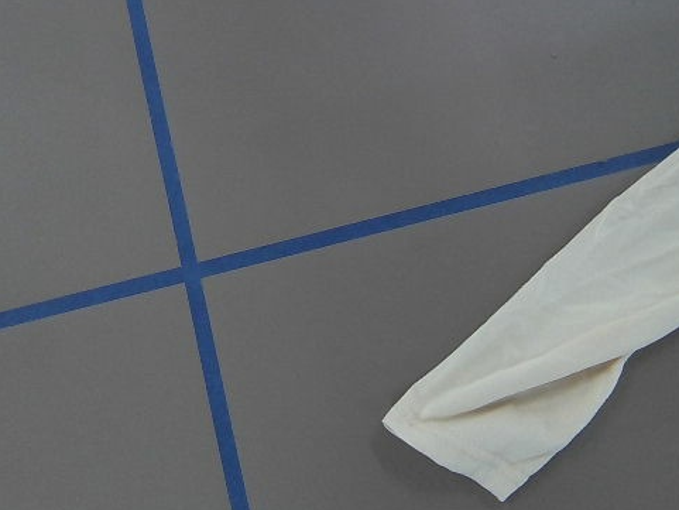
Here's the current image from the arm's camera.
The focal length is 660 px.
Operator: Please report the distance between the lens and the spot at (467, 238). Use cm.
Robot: 40.2
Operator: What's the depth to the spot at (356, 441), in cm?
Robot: 38.5
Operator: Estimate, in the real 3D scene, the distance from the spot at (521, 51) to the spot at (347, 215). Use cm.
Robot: 15.7
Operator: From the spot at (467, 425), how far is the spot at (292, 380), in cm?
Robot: 10.4
